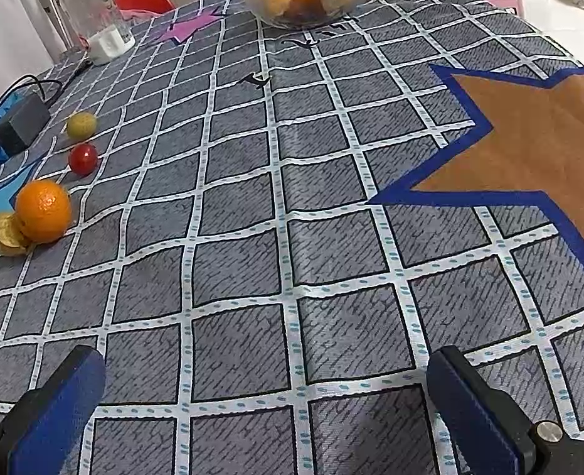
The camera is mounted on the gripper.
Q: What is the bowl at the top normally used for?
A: It is normally used for holding food.
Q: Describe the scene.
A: A table is covered with a dark grey cloth with a pale grid pattern and large star designs. An orange, a small red round item and a small yellow-green round item sit on the left, and a clear bowl with contents is at the far end. Two dark gripper fingers show at the bottom corners.
Q: What is the distance between the camera and the orange at column 43, row 211?
A: 7.5 inches
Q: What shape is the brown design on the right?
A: A pointed star shape
Q: Identify the one closer to the camera: the spot at column 42, row 22 or the cherry tomato at column 82, row 159.
A: the cherry tomato at column 82, row 159
Q: Give me the difference in range between the spot at column 308, row 103 and the spot at column 387, row 130, the first being farther.
A: 1.3 inches
